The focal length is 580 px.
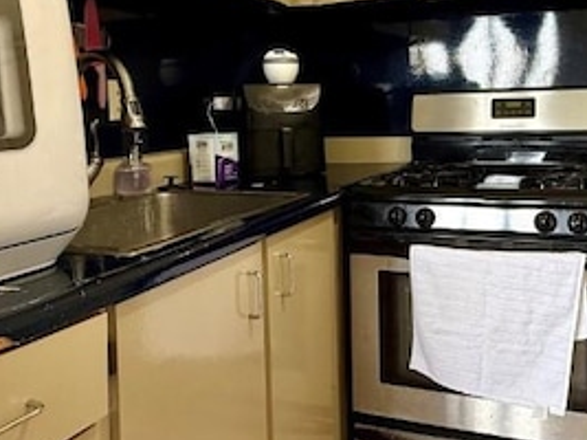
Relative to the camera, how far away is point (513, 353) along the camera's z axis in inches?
56.3

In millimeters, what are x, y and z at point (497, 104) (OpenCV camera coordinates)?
(731, -407, 1910)

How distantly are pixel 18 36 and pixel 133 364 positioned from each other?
1.76 ft

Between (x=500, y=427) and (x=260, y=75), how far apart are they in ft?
4.95

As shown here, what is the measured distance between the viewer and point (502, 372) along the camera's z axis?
146 centimetres

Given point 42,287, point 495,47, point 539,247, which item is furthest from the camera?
point 495,47

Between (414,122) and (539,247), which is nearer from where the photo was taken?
(539,247)

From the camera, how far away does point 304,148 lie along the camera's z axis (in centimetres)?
189

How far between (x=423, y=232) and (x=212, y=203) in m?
0.56

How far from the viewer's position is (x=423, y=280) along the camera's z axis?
59.9 inches

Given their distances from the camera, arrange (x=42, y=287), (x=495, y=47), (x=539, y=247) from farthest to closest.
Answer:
(x=495, y=47) → (x=539, y=247) → (x=42, y=287)

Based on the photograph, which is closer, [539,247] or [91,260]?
[91,260]

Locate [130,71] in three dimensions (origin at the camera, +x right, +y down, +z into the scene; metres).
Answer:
(-0.45, -0.45, 1.75)

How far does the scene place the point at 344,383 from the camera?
1770 millimetres

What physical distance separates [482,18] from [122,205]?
134cm

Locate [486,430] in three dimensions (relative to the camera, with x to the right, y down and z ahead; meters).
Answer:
(0.52, 0.54, 1.56)

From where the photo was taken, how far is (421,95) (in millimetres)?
2061

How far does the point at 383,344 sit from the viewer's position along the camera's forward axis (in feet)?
5.47

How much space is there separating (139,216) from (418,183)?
732 mm

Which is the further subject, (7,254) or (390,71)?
(390,71)

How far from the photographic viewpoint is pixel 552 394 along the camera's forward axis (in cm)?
139

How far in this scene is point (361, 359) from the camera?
1713mm

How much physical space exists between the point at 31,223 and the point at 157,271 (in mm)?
199
